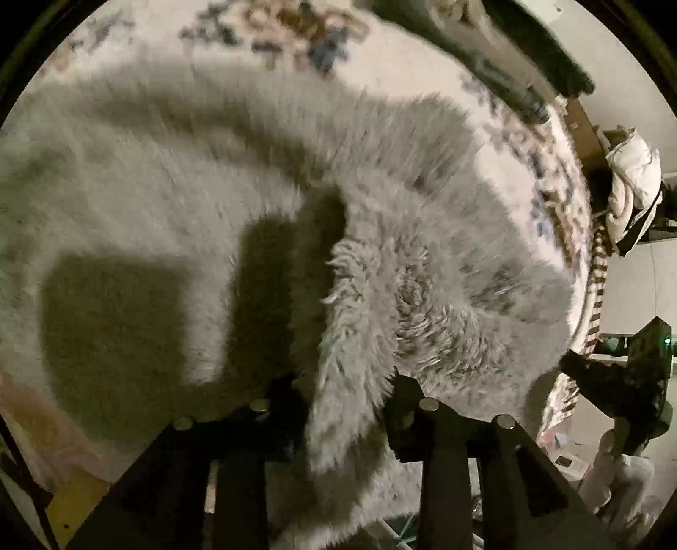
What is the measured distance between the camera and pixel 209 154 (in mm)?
110

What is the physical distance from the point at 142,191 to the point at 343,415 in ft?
0.45

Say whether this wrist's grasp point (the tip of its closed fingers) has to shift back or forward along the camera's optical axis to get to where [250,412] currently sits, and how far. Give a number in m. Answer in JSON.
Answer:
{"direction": "back", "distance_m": 0.057}

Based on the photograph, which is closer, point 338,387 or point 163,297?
point 338,387

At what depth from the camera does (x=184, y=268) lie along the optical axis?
108 mm

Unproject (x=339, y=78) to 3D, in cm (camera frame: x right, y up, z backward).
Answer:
(-0.1, 15.1, -14.5)

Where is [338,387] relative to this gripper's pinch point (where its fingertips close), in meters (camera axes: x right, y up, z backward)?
(0.000, 0.001, 0.051)

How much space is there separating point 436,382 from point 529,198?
10.38 inches

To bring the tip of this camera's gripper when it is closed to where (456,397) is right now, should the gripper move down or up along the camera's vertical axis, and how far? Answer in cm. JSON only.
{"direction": "down", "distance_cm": 3.4}

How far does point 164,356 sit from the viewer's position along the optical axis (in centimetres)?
10.1

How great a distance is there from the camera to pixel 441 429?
0.06 m

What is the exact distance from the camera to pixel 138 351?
0.313ft

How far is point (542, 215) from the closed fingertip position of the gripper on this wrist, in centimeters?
31.7

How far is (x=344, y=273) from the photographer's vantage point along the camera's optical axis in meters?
0.09

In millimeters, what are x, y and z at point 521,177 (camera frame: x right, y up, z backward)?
(223, 130, -238)

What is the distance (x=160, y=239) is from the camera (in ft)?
0.34

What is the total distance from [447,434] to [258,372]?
0.297ft

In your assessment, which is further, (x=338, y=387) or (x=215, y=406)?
(x=215, y=406)

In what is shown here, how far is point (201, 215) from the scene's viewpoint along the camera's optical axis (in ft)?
0.36

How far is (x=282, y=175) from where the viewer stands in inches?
4.86

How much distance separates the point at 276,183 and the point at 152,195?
0.219 feet

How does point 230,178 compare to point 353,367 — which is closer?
point 353,367

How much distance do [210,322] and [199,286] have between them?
1.8cm

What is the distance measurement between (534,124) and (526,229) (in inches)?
9.84

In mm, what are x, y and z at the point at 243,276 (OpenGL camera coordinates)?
(-46, 4, -119)
